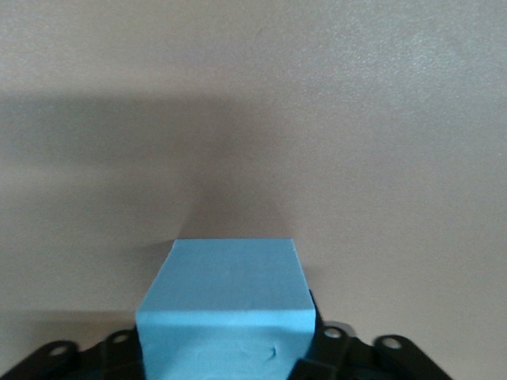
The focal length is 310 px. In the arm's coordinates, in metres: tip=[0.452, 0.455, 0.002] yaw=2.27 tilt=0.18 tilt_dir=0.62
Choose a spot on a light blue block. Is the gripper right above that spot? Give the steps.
Light blue block: at (226, 312)
Going straight down, the gripper lands at: (236, 295)
Offset right in the image ≈ 0.001 m
Offset up in the image ≈ 0.036 m (as if seen from straight overhead; perspective puts the point's pixel below the landing spot)
Image right, in the arm's axes = (cos(yaw), sin(yaw)) = (cos(2.27), sin(2.27)) = (-0.644, 0.765)
Image up, in the arm's axes = (-sin(yaw), cos(yaw)) = (-0.765, -0.644)
Move = offset right × image right + offset up × image up = 0.001 × (-0.644, 0.765) + 0.036 × (-0.765, -0.644) = (-0.028, -0.022) m
Goal = tip + move = (0.452, 0.455) + (-0.028, -0.022) = (0.424, 0.433) m
Length of the move = √((-0.028)² + (-0.022)²) = 0.036 m
Lined up (within 0.02 m)? 0.036 ≥ 0.02, so no
